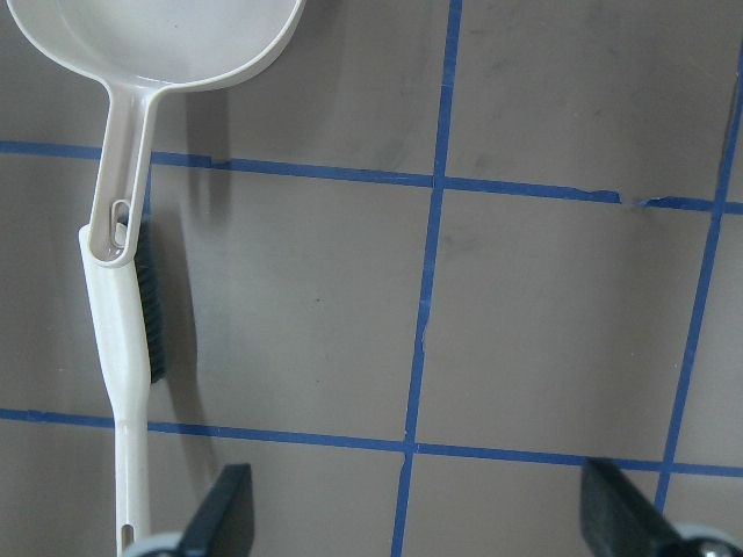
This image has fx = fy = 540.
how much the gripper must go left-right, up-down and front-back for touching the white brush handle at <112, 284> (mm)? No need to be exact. left 212 mm, up 30 mm, forward 252 mm
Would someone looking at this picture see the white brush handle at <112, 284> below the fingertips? no
